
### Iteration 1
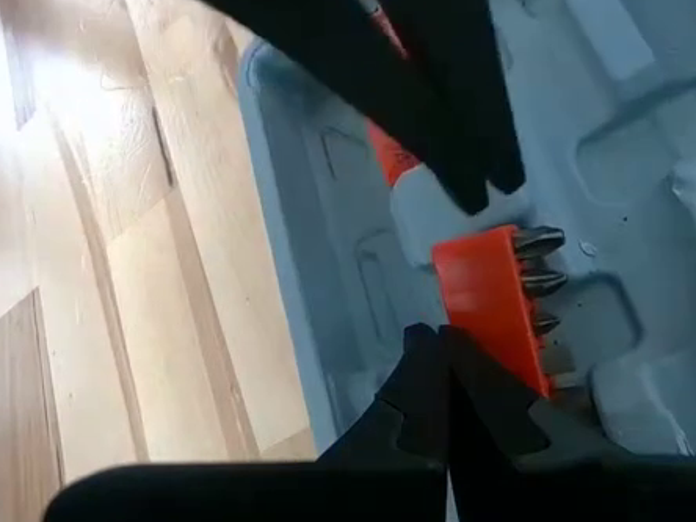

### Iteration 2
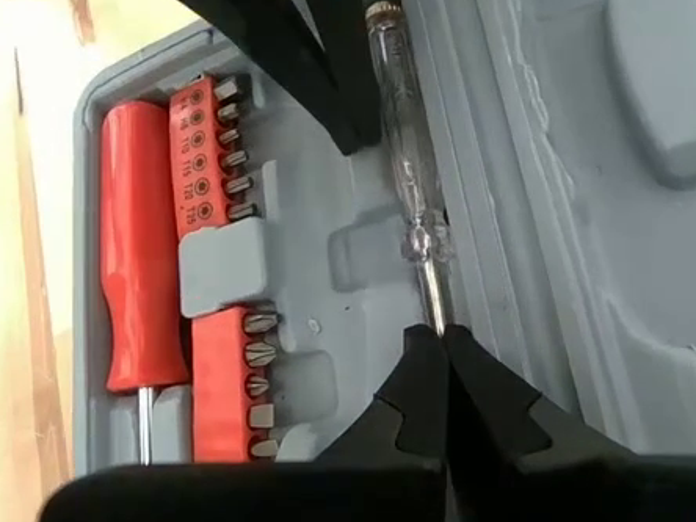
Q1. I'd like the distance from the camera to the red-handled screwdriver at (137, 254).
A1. 6.2 in

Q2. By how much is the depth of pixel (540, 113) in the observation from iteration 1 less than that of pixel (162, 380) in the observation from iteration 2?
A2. 1.8 in

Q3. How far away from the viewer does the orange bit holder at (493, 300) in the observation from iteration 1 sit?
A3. 3.6 in

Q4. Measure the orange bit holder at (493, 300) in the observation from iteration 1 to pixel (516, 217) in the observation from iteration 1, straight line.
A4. 0.7 in

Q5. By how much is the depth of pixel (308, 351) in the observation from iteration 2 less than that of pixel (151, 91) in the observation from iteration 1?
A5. 2.1 in

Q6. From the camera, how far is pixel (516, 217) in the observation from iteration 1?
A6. 3.9 in

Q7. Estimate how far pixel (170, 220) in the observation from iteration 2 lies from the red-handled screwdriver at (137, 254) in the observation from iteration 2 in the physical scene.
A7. 0.6 in

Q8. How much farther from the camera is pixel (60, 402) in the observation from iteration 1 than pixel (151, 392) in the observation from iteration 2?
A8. 1.4 in

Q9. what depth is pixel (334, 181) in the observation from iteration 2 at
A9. 5.7 in

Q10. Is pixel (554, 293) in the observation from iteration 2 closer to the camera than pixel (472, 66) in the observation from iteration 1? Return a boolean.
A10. false

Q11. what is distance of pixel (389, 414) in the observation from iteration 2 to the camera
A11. 2.7 in

